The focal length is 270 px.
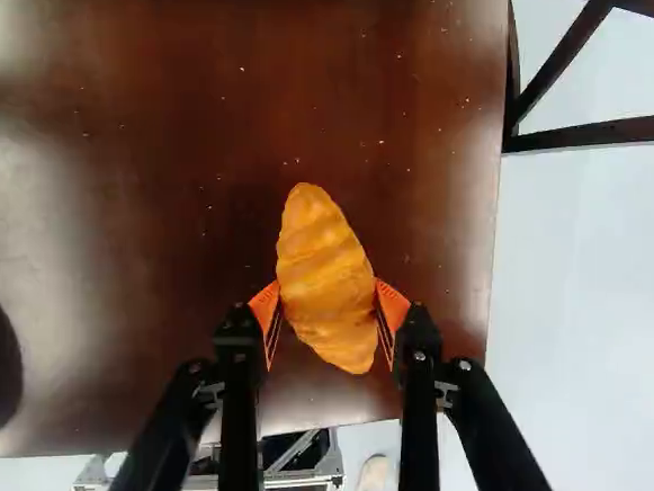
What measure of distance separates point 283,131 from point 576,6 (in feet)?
4.041

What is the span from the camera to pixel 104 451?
26.1cm

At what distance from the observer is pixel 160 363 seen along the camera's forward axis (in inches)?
9.62

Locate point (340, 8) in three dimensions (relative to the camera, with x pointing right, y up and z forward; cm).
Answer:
(1.0, 17.6, 19.8)

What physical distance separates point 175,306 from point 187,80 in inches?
7.17

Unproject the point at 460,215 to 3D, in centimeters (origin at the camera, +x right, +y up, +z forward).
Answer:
(12.0, 2.7, 24.0)

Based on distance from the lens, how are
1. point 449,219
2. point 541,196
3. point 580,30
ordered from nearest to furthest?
point 449,219 → point 580,30 → point 541,196

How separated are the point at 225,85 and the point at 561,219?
1269 millimetres

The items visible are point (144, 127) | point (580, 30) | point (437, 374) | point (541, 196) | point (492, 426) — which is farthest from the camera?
point (541, 196)

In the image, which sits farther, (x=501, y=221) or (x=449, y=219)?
(x=501, y=221)

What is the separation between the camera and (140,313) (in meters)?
0.233

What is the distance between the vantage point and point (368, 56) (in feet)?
0.679

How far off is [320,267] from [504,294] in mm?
1172

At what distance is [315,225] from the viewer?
16.5cm

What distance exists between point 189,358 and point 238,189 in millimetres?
162

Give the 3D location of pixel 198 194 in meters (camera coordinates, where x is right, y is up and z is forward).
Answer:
(-0.103, 0.041, 0.216)

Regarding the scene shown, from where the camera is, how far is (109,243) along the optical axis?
217mm

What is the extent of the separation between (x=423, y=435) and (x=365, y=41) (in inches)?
9.80

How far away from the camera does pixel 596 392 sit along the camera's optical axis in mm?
1235

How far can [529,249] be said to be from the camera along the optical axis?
1.029m

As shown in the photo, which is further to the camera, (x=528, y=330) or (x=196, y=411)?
(x=528, y=330)

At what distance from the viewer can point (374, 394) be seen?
0.271 meters

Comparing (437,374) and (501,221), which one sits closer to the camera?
(437,374)
